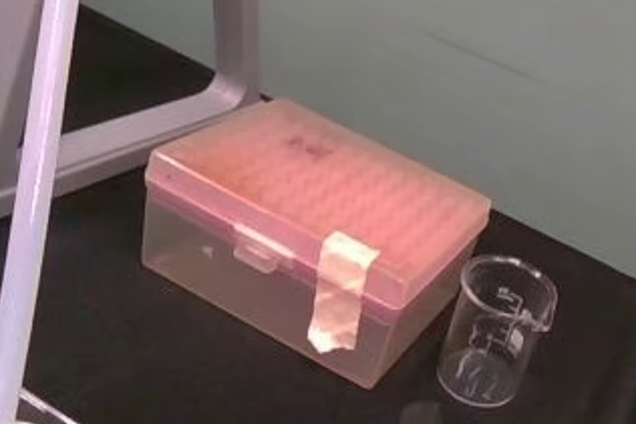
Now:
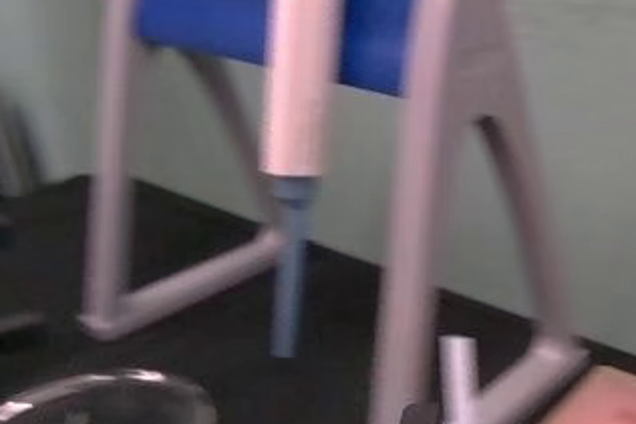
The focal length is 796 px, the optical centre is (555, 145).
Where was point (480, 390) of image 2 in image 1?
[129, 119]
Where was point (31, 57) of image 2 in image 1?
out of view
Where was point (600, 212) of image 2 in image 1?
[322, 13]
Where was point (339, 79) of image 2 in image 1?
out of view
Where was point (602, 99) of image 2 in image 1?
out of view
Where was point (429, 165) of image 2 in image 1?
out of view
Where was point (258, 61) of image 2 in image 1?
out of view
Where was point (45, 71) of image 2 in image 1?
out of view
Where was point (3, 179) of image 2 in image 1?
out of view
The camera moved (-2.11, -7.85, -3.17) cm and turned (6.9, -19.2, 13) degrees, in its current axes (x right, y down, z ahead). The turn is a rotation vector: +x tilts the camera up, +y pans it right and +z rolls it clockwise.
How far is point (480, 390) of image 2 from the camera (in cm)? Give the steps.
Match in image 1: (129, 119)
Lens distortion: small
Without the rotation = (129, 119) rotated by (-6.9, 19.2, -13) degrees = (440, 272)
Shift in y = 272 - 390 = -118 px
Pixels from centre = 272 - 145 = 127 px
Depth = (focal length * move down - pixels from centre * move ahead) / shift = (796 * (-7.85) - 127 * (-3.17)) / (-118) = (-6248.6 - (-402.59)) / (-118) = -5846.01 / (-118) = 49.5 cm
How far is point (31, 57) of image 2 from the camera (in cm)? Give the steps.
Match in image 1: out of view, so can't triangulate
Depth: about 141.0 cm
